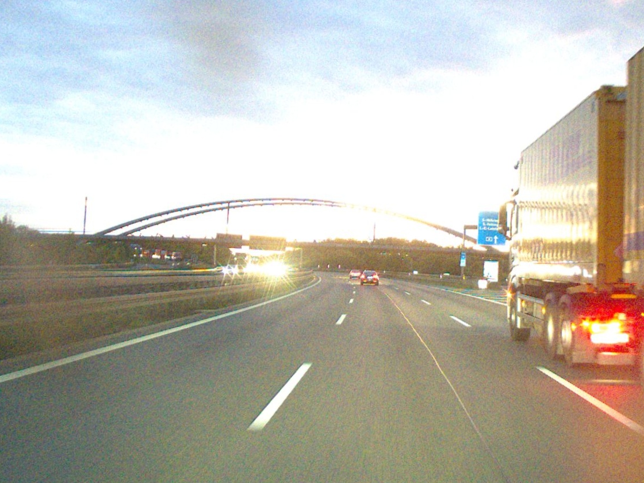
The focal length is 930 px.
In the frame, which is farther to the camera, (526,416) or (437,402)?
(437,402)

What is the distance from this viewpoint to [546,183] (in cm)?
1660

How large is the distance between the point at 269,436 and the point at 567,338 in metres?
8.06

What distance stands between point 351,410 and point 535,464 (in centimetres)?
322

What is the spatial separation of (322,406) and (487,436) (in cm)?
255

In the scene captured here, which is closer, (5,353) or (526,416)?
(526,416)

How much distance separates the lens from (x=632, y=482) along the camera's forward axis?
664cm

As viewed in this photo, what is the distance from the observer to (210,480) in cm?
681

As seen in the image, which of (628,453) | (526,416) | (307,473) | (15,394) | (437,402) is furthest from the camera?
(15,394)

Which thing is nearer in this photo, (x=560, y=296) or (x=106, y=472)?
(x=106, y=472)

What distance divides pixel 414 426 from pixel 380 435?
64 cm

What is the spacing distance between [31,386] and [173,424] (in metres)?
3.67

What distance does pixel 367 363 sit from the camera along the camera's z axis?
15.3m

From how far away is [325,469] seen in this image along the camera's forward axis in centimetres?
716

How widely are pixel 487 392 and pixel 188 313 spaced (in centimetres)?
1894

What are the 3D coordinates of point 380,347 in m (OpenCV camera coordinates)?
(1.19, 2.02, 18.57)

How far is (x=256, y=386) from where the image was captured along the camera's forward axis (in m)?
12.5

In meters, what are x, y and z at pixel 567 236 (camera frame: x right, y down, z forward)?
(3.98, -0.08, 14.75)

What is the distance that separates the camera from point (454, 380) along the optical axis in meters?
12.8

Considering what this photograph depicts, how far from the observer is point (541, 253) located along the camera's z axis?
56.2 feet

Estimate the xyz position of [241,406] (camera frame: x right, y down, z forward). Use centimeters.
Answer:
(-89, 176, 1045)

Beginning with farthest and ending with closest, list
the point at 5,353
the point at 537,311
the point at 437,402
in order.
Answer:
the point at 537,311, the point at 5,353, the point at 437,402

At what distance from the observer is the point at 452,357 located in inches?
636
